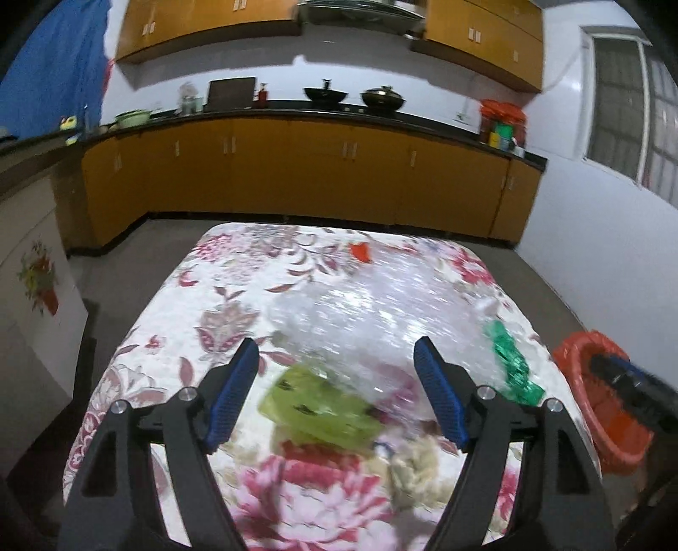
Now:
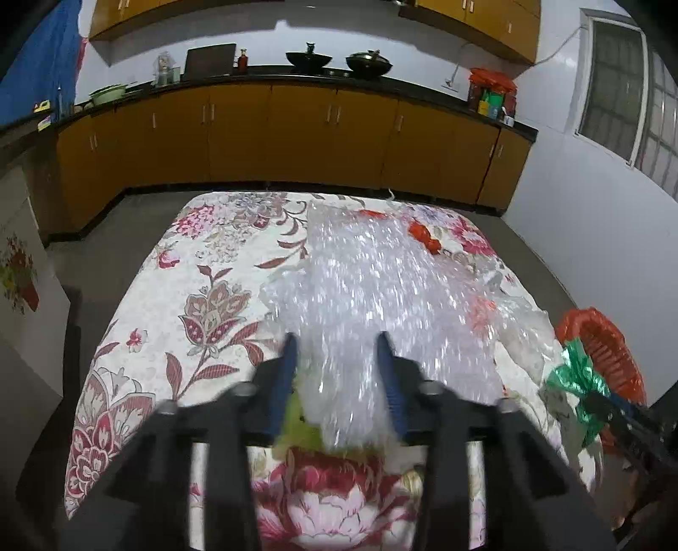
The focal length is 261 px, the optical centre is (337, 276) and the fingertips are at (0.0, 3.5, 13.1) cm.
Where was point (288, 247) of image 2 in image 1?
[296, 275]
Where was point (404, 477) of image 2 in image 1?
[384, 478]
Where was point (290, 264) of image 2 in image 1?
[297, 289]
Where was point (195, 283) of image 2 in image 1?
[211, 301]
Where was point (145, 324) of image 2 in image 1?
[163, 332]
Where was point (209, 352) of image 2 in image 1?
[218, 359]
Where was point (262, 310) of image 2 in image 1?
[269, 327]
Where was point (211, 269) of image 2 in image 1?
[226, 290]
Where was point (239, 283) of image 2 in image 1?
[250, 304]
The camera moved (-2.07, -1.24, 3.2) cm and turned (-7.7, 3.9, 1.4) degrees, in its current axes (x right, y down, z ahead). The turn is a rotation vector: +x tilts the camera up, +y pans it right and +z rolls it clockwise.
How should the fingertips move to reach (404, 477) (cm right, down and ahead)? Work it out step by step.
Match in image 1: (384, 478)
Lens distortion: too large to triangulate
Depth ≈ 14.4 cm
Right of the camera ≈ 4.9 cm
Down from the camera ≈ 14.7 cm
From the fingertips = (right, down, depth) − fingertips = (4.9, 14.7, 14.4) − (0.0, 3.5, 13.1) = (4.9, 11.2, 1.3) cm
Between the fingers? no
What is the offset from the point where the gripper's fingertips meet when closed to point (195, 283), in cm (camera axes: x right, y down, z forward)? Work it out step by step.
Match in image 1: (211, 301)
Lens distortion: too large to triangulate
Depth ≈ 26.3 cm
Right of the camera ≈ -16.0 cm
Down from the camera ≈ 0.8 cm
From the fingertips = (right, down, depth) − fingertips = (-16.0, 0.8, 26.3) − (0.0, 3.5, 13.1) = (-16.0, -2.7, 13.2) cm
Between the fingers? no
